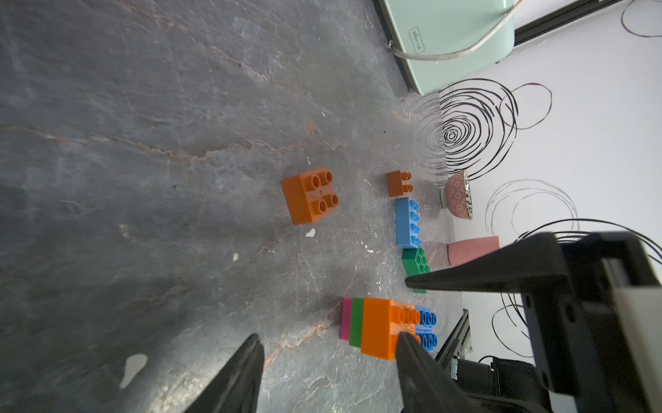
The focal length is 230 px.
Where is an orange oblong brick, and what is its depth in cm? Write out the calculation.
Pixel: (311, 198)
Opposite edges: (305, 172), (318, 220)
Span in the image = sqrt((318 - 305)^2 + (220 - 172)^2) = 50 px
Actual span ≈ 3.1 cm
Depth = focal length * actual span / span in the image = 230 * 3.1 / 50 = 14.3 cm
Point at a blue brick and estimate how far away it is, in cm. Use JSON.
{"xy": [408, 231], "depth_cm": 30.9}
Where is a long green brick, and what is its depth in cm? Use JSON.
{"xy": [357, 302], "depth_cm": 16.9}
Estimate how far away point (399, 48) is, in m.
0.378
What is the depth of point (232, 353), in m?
0.119
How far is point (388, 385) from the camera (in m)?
0.249
